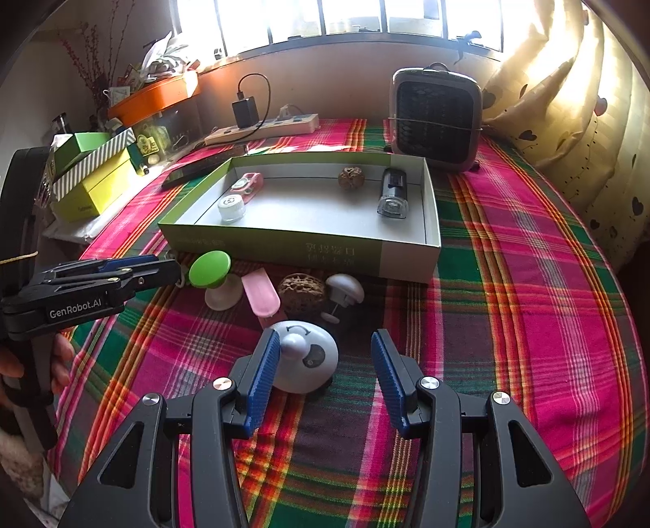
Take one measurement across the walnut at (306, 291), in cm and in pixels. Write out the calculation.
Physical size ~ 2.7 cm
Edges: (280, 297), (325, 288)
Apparent size = sqrt((325 - 280)**2 + (297 - 288)**2) = 46 px
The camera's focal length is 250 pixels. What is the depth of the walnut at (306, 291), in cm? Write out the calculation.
Depth = focal length * physical size / apparent size = 250 * 2.7 / 46 = 14.7 cm
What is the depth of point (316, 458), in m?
0.102
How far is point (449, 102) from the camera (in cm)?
21.1
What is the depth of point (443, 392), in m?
0.070
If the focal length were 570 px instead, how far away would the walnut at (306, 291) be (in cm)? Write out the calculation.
Depth = focal length * physical size / apparent size = 570 * 2.7 / 46 = 33.5 cm
